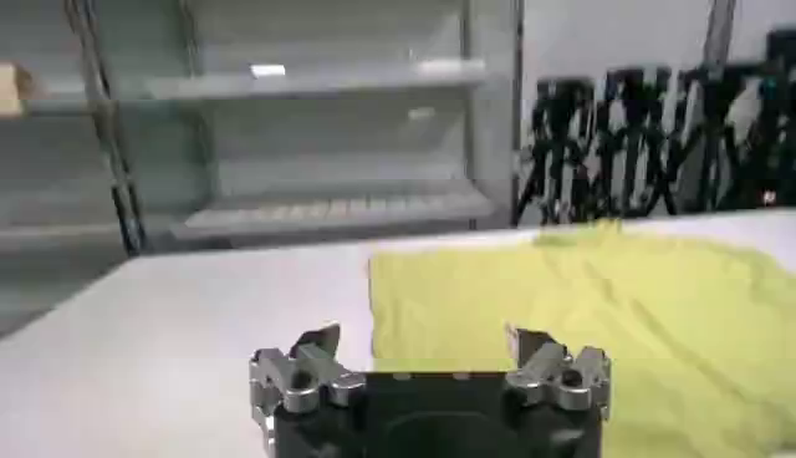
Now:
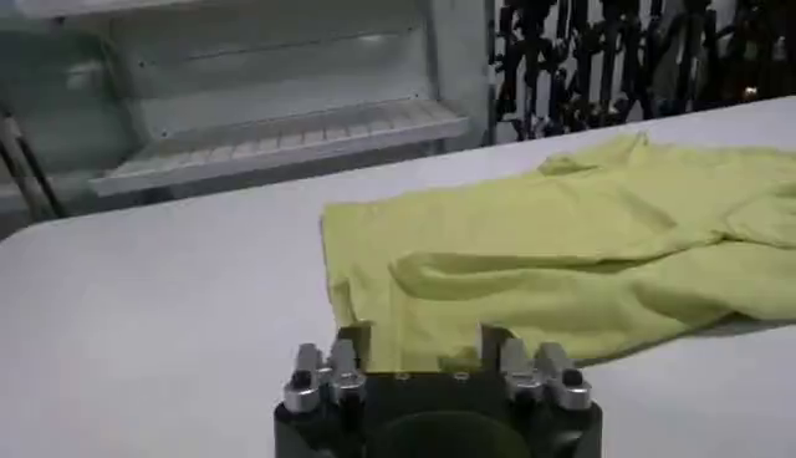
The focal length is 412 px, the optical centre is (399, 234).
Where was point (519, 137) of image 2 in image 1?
[543, 220]
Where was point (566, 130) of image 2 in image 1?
[589, 217]
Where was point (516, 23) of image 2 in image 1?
[546, 121]
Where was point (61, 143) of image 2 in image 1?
[156, 194]
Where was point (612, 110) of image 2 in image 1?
[634, 203]
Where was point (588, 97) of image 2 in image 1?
[610, 190]
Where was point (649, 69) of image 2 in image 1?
[672, 170]
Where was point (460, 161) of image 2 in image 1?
[474, 240]
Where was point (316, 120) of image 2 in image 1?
[362, 190]
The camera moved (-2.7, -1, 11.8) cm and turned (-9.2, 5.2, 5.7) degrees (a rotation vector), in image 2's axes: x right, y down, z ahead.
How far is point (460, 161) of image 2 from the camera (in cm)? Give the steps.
Match in image 1: (474, 240)
Lens distortion: small
With the camera's turn undone = (474, 240) rotated by (9.2, -5.2, -5.7) degrees = (433, 168)
Parallax in x = 433 - 460 = -27 px
Pixels from centre = 433 - 399 = 34 px
Depth = (focal length * move right - pixels from centre * move ahead) / parallax = (412 * (-2.7) - 34 * 11.8) / (-27) = (-1112.4 - 401.2) / (-27) = -1513.6 / (-27) = 56.1 cm
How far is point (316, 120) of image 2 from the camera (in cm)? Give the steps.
Match in image 1: (362, 190)
Lens distortion: small
With the camera's turn undone = (362, 190) rotated by (9.2, -5.2, -5.7) degrees = (314, 126)
Parallax in y = 126 - 120 = 6 px, too small to triangulate
Depth ~ 121.2 cm
